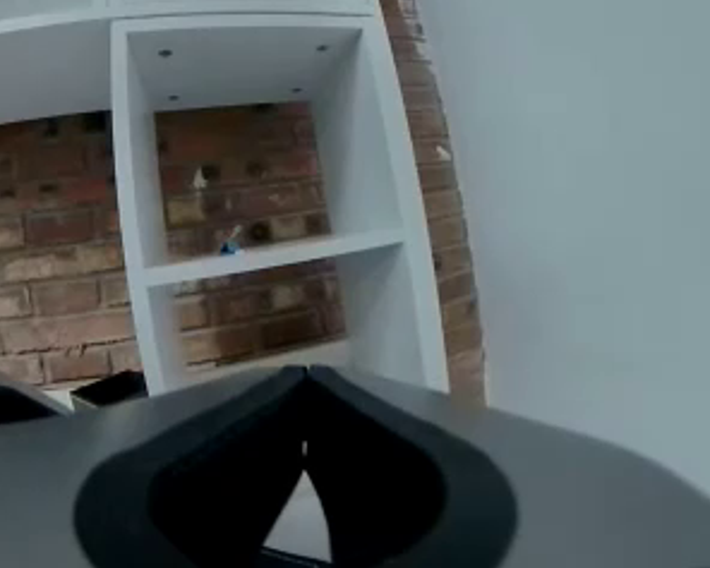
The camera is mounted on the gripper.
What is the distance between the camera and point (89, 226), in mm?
491mm

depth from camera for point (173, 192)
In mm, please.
538mm

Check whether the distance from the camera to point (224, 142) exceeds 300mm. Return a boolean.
true

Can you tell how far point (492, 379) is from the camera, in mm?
826mm

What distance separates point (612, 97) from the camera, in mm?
404mm

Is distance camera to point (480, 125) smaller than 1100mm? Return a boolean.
true

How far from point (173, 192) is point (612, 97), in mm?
681mm

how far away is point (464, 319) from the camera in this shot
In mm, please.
809mm

